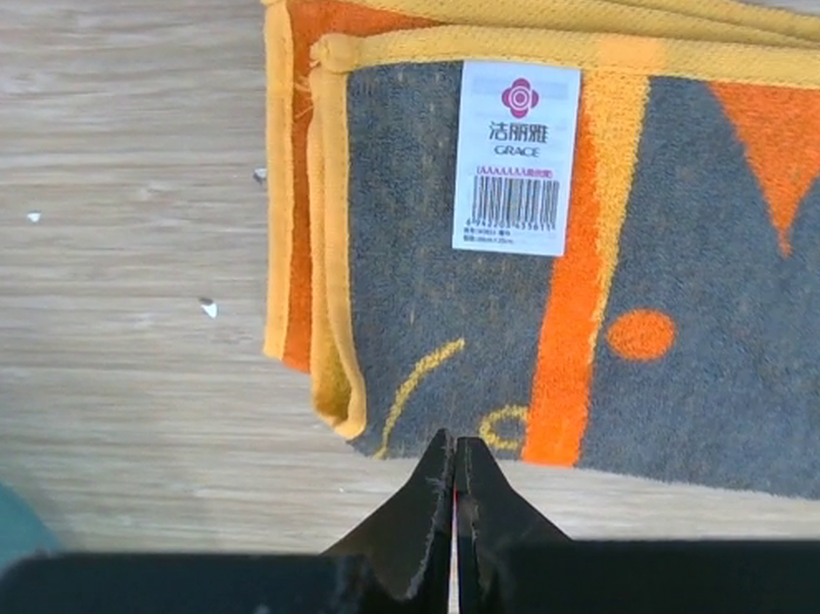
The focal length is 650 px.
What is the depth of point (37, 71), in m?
0.191
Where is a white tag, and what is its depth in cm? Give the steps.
Location: (517, 106)
Edge pixels: (507, 252), (522, 63)
Size in the image = √((522 − 507)² + (252 − 63)²) = 190 px
Physical size ≈ 4.9 cm
Depth = focal length × physical size ÷ size in the image = 650 × 4.9 ÷ 190 = 16.8 cm
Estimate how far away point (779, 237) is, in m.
0.178
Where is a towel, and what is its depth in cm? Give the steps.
Location: (764, 313)
Edge pixels: (641, 474), (675, 40)
Size in the image = √((675 − 641)² + (474 − 40)²) = 435 px
Physical size ≈ 12.8 cm
Depth = focal length × physical size ÷ size in the image = 650 × 12.8 ÷ 435 = 19.1 cm
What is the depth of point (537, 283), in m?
0.191
